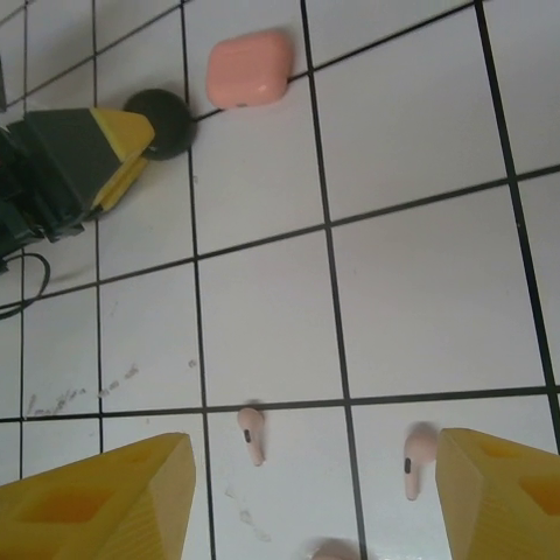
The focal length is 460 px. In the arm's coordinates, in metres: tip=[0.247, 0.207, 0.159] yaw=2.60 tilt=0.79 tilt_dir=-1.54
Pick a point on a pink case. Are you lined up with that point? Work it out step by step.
Pink case: at (249, 70)
Spot straight below the gripper: (463, 399)
Error right in the image ≈ -0.107 m
Error up in the image ≈ 0.197 m
Image right, in the arm's axes = (cos(yaw), sin(yaw)) = (cos(2.60), sin(2.60)) = (-0.857, 0.516)
Image up, in the arm's axes = (-sin(yaw), cos(yaw)) = (-0.516, -0.857)
Move = error right * image right + error up * image up = -0.107 * (-0.857, 0.516) + 0.197 * (-0.516, -0.857) = (-0.010, -0.224) m
New position = tip + move = (0.247, 0.207) + (-0.010, -0.224) = (0.237, -0.017) m
Distance to move = sqrt((-0.010)^2 + (-0.224)^2) = 0.224 m
Lined up (within 0.02 m)? 0.224 >= 0.02, so no
